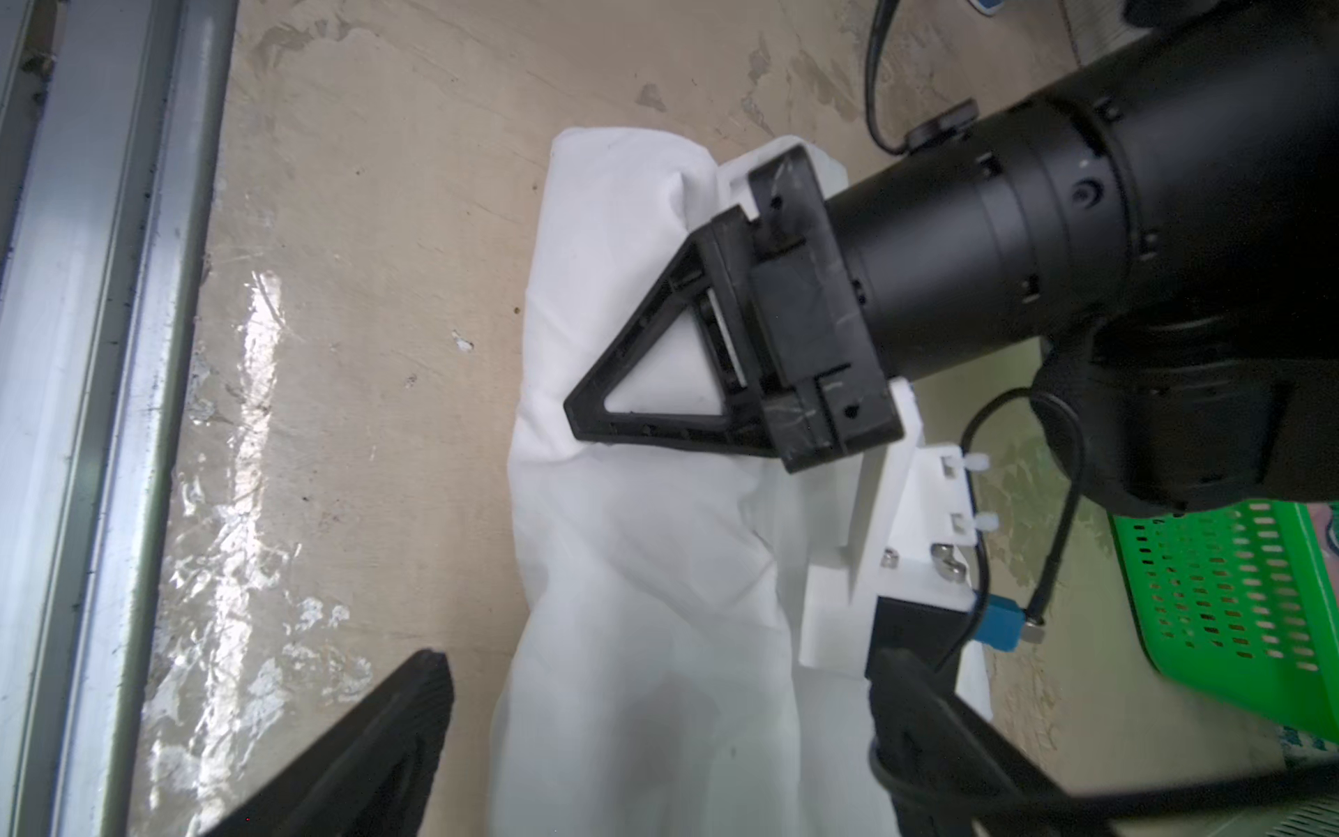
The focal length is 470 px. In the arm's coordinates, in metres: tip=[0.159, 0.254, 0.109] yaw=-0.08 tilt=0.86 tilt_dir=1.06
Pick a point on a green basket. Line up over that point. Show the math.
Green basket: at (1206, 614)
Where the gripper would land: (551, 626)
Error right in the image ~ 0.404 m
Error up in the image ~ -0.003 m
Image right, in the arm's axes = (cos(yaw), sin(yaw)) = (cos(-0.08), sin(-0.08)) = (0.997, -0.080)
Image up, in the arm's axes = (-sin(yaw), cos(yaw)) = (0.080, 0.997)
Move = error right * image right + error up * image up = 0.404 * (0.997, -0.080) + (-0.003) * (0.080, 0.997) = (0.403, -0.035) m
New position = tip + move = (0.159, 0.254) + (0.403, -0.035) = (0.562, 0.219) m
Length of the move = sqrt(0.403**2 + (-0.035)**2) = 0.405 m
Lined up before the move (within 0.02 m)? 0.405 >= 0.02, so no
